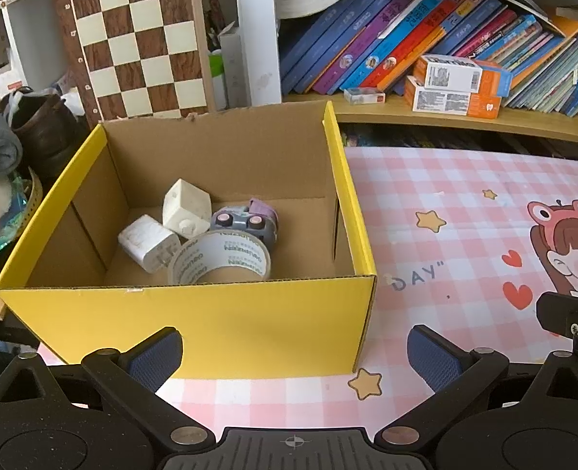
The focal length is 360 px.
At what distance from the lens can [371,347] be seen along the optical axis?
10.62 inches

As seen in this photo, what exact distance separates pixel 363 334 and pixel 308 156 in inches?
8.13

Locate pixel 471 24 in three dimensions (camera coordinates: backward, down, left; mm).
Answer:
(-427, -321, -274)

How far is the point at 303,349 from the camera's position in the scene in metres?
0.222

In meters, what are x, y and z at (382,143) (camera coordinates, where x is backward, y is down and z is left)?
(-0.569, -0.151, -0.153)

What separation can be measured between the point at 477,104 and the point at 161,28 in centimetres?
43.6

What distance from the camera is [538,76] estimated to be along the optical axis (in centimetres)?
46.5

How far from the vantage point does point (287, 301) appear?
0.184 meters

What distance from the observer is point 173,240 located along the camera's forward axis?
0.334m

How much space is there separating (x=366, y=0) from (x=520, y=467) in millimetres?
535

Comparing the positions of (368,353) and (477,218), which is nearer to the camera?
(368,353)

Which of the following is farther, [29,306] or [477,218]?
[477,218]

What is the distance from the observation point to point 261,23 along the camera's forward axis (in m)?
0.371

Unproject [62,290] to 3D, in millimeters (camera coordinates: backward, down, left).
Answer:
(-174, 30, 128)

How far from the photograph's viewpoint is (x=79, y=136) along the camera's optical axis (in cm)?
39.3

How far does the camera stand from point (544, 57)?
426mm

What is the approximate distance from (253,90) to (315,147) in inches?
5.62

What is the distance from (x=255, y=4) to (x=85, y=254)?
32.4 centimetres

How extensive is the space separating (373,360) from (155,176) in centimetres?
28.6

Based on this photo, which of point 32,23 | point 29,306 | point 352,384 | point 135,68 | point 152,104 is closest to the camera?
point 29,306

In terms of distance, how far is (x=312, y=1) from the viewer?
387mm

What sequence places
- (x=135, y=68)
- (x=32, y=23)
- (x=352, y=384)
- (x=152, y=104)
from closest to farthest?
(x=352, y=384), (x=135, y=68), (x=152, y=104), (x=32, y=23)

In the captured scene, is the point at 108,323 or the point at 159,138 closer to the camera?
the point at 108,323
